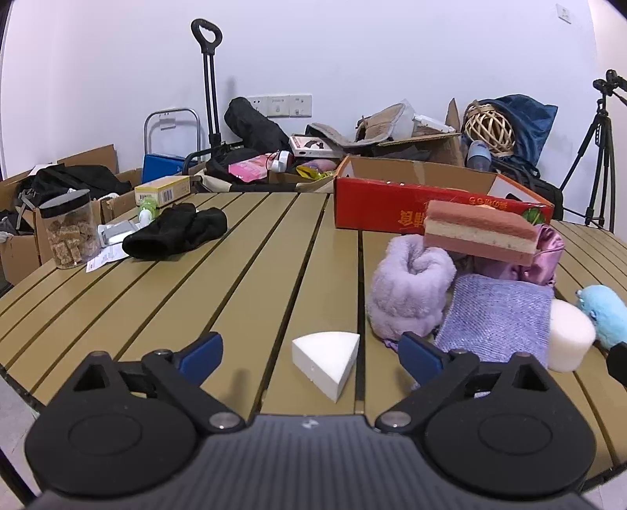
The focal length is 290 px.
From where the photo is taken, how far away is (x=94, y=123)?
1.09m

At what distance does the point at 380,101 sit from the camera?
96.7cm

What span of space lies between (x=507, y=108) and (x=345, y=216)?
86.3cm

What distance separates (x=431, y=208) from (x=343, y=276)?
11.2cm

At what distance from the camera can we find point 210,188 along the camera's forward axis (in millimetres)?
712

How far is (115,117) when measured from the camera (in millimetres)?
1078

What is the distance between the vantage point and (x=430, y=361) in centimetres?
10.5

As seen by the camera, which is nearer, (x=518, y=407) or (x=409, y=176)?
(x=518, y=407)

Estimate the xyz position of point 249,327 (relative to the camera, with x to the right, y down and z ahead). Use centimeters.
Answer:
(-4.9, 5.0, 22.2)

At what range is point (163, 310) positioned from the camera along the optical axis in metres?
0.24

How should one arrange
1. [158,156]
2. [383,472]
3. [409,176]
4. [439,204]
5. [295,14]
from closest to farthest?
[383,472] → [439,204] → [409,176] → [295,14] → [158,156]

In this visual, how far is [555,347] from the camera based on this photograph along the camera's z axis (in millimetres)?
154

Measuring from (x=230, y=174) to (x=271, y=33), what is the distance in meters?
0.69

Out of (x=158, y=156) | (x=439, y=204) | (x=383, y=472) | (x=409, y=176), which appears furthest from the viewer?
(x=158, y=156)

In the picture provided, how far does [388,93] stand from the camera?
3.105ft

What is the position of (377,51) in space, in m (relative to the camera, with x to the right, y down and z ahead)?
(0.248, -0.795, 0.873)

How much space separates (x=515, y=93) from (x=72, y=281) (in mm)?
1454

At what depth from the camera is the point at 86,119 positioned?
1080 mm

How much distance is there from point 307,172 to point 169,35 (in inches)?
40.62

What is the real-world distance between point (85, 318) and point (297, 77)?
1.08 meters

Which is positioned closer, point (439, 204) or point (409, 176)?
point (439, 204)

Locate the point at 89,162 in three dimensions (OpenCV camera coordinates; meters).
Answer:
(-1.135, -0.513, 1.105)

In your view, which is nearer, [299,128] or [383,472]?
[383,472]
